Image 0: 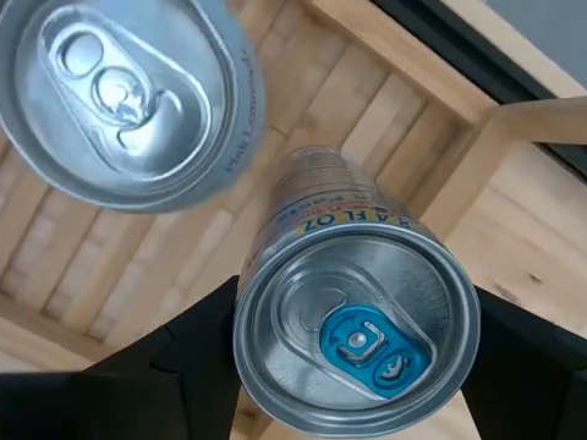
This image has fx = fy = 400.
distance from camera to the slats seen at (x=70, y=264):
23.0 cm
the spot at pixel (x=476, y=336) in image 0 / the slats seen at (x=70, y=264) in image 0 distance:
22.2 cm
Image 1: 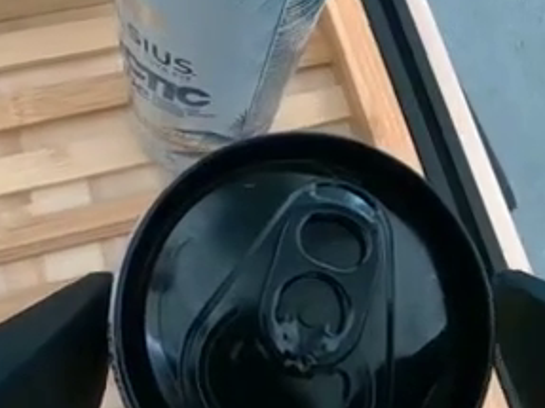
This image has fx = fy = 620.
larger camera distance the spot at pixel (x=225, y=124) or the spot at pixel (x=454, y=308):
the spot at pixel (x=225, y=124)
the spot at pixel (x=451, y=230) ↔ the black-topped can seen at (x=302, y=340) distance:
3.2 cm
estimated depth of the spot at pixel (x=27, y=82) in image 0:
9.6 cm
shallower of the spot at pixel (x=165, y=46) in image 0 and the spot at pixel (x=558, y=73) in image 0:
the spot at pixel (x=165, y=46) in image 0
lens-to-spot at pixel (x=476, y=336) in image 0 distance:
8.1 cm
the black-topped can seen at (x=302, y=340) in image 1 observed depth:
9.6 cm
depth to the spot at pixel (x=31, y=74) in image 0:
9.5 cm
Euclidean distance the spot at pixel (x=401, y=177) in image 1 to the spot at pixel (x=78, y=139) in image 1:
17.8 cm
